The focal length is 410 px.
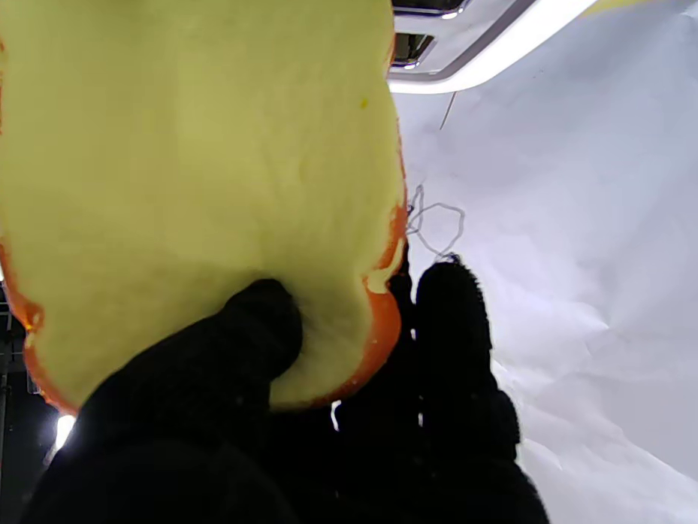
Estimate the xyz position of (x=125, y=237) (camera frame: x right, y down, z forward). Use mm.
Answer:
(-53, -6, 92)

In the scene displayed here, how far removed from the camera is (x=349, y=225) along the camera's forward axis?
101mm

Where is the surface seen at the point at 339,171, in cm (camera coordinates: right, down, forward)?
(-0.3, -2.2, 10.2)

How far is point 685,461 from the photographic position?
51.9 centimetres

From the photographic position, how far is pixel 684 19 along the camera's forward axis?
0.569 meters

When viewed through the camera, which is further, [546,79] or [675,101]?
[546,79]

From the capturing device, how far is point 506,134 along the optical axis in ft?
2.233

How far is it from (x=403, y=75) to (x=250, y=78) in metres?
0.107

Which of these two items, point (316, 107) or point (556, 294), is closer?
point (316, 107)

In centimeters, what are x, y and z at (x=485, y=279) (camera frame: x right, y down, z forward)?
(22.0, 2.9, 71.4)

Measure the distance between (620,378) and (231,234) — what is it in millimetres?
662

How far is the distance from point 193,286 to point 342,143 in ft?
0.167

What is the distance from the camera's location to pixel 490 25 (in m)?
0.143

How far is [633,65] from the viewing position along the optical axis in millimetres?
597

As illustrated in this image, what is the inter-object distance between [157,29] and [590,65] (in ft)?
2.208

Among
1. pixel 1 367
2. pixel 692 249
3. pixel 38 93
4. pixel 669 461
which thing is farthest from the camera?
pixel 1 367

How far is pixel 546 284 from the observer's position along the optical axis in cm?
67.4

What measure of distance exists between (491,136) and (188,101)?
2.189 feet

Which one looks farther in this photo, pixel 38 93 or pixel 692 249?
pixel 692 249

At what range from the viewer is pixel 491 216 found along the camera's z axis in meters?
0.699

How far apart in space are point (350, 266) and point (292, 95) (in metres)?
0.045

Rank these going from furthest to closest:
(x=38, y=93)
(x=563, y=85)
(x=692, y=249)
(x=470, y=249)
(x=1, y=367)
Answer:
(x=1, y=367)
(x=470, y=249)
(x=563, y=85)
(x=692, y=249)
(x=38, y=93)

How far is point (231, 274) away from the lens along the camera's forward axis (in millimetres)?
102
